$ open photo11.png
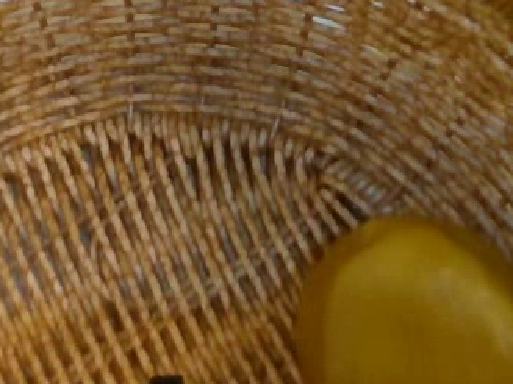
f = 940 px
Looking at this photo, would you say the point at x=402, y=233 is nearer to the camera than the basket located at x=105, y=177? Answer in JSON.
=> {"value": true}
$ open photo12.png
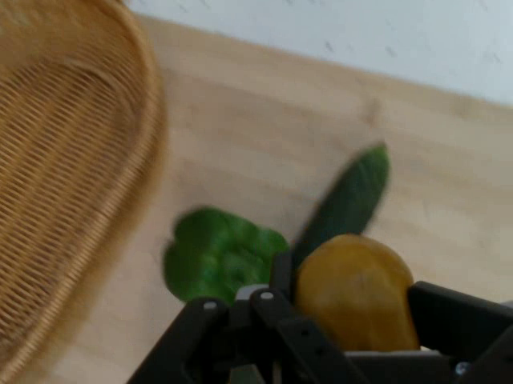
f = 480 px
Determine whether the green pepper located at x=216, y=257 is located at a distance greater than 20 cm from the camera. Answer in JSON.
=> {"value": true}
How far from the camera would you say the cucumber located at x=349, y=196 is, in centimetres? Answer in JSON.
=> {"value_cm": 34.4}
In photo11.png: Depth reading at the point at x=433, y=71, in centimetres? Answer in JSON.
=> {"value_cm": 22.6}
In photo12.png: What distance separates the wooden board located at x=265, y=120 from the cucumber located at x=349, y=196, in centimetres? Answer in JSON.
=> {"value_cm": 11.1}
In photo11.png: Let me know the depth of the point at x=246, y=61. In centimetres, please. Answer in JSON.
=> {"value_cm": 25.3}
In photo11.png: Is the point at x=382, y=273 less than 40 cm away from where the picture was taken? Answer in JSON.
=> {"value": true}
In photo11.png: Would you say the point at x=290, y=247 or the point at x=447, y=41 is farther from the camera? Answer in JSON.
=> {"value": "point at x=290, y=247"}
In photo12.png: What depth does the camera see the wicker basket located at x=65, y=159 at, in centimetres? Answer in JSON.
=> {"value_cm": 40.8}
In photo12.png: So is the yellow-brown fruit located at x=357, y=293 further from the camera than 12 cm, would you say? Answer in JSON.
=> {"value": true}
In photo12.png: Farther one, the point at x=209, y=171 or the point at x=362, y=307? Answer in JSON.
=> {"value": "point at x=209, y=171"}
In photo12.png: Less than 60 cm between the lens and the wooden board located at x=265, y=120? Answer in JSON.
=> {"value": true}
